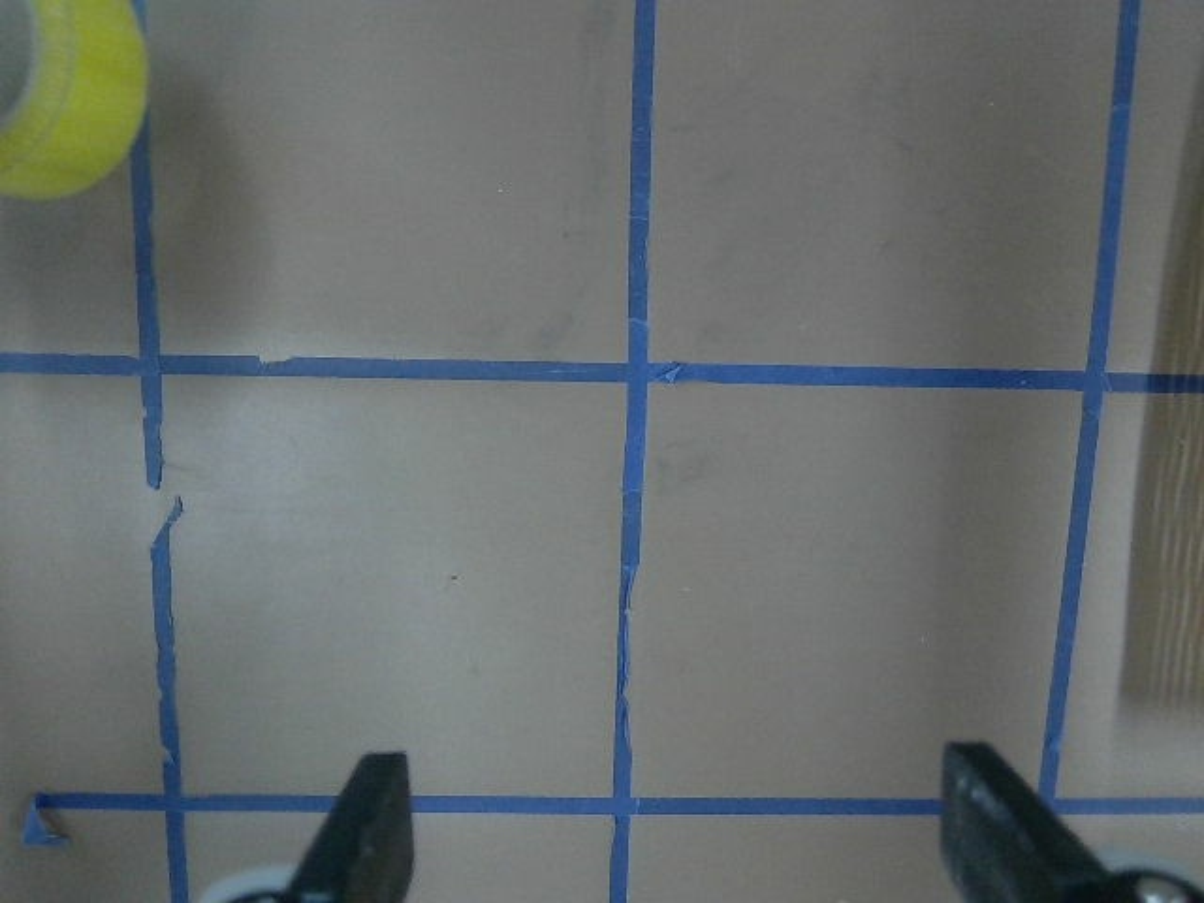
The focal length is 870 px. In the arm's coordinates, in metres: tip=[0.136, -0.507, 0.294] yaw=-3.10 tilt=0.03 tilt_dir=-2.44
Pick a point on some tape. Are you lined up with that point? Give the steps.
Tape: at (72, 55)
Spot straight below the gripper: (616, 509)
Gap right in the image ≈ -0.212 m
Gap up in the image ≈ 0.199 m
Image right, in the arm's axes = (cos(yaw), sin(yaw)) = (cos(-3.10), sin(-3.10)) = (-0.999, -0.042)
Image up, in the arm's axes = (-sin(yaw), cos(yaw)) = (0.042, -0.999)
Move = gap right · image right + gap up · image up = -0.212 · (-0.999, -0.042) + 0.199 · (0.042, -0.999) = (0.220, -0.190) m
New position = tip + move = (0.136, -0.507) + (0.220, -0.190) = (0.356, -0.697) m
Distance to move = √(0.220² + (-0.190)²) = 0.291 m
Lined up (within 0.02 m)? 0.291 ≥ 0.02, so no
